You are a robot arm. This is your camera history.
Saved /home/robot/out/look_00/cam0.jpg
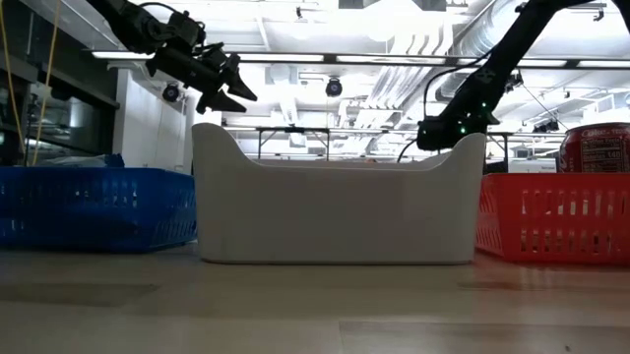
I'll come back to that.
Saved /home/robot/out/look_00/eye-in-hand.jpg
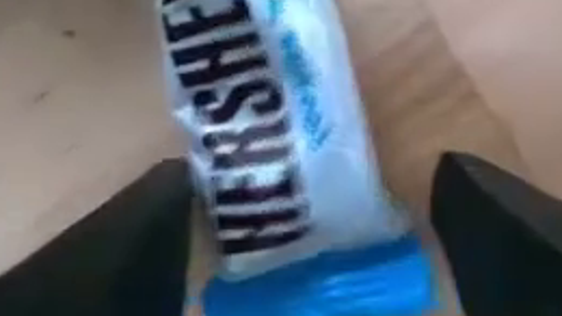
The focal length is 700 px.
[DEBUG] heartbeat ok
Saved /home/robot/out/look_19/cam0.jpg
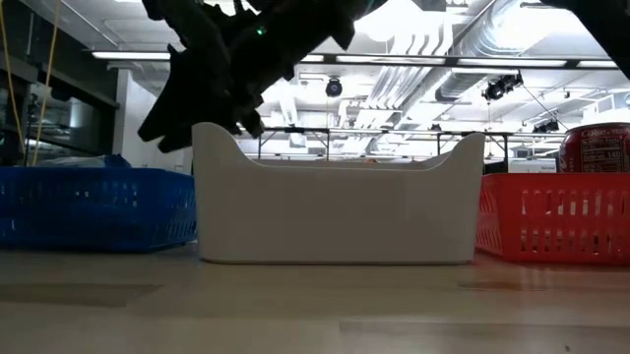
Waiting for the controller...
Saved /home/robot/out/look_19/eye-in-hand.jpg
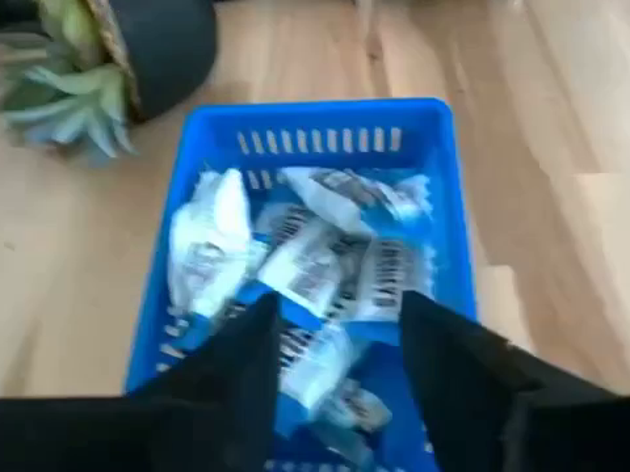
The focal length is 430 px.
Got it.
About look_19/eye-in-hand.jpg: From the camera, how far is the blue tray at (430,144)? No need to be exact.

That's 18 cm.

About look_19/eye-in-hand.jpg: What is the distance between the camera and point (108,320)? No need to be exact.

That's 21 cm.

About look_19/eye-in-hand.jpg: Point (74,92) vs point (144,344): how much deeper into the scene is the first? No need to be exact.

6 cm.

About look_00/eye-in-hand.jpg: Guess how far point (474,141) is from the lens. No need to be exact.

Its depth is about 11 cm.

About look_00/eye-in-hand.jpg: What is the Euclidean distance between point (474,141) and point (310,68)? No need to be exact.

~3 cm

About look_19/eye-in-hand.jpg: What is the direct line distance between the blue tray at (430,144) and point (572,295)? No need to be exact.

approx 10 cm

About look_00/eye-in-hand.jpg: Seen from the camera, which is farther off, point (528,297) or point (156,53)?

Point (156,53) lies farther out.

